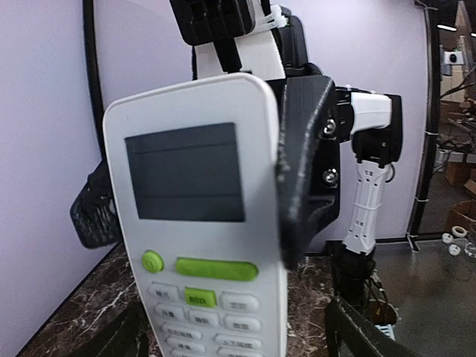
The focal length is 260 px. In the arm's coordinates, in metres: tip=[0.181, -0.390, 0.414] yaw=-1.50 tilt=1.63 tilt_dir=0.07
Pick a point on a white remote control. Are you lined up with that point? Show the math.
White remote control: at (192, 145)
Spot straight below the gripper: (237, 314)
Error right in the image ≈ -0.007 m
Error up in the image ≈ -0.001 m
Image right, in the arm's axes = (cos(yaw), sin(yaw)) = (cos(-1.50), sin(-1.50)) = (0.071, -0.997)
Image up, in the arm's axes = (-sin(yaw), cos(yaw)) = (0.997, 0.071)
Move = error right × image right + error up × image up = -0.007 × (0.071, -0.997) + (-0.001) × (0.997, 0.071) = (-0.001, 0.007) m
Goal = tip + move = (0.181, -0.390) + (-0.001, 0.007) = (0.180, -0.383) m
Length of the move = √((-0.001)² + 0.007²) = 0.007 m
Lined up (within 0.02 m)? 0.007 < 0.02, so yes
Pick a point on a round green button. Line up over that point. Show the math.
Round green button: at (152, 262)
Spot straight below the gripper: (237, 314)
Error right in the image ≈ -0.025 m
Error up in the image ≈ -0.003 m
Image right, in the arm's axes = (cos(yaw), sin(yaw)) = (cos(-1.50), sin(-1.50)) = (0.071, -0.997)
Image up, in the arm's axes = (-sin(yaw), cos(yaw)) = (0.997, 0.071)
Move = error right × image right + error up × image up = -0.025 × (0.071, -0.997) + (-0.003) × (0.997, 0.071) = (-0.005, 0.025) m
Goal = tip + move = (0.181, -0.390) + (-0.005, 0.025) = (0.176, -0.365) m
Length of the move = √((-0.005)² + 0.025²) = 0.025 m
Lined up before moving (within 0.02 m)? 0.025 ≥ 0.02, so no
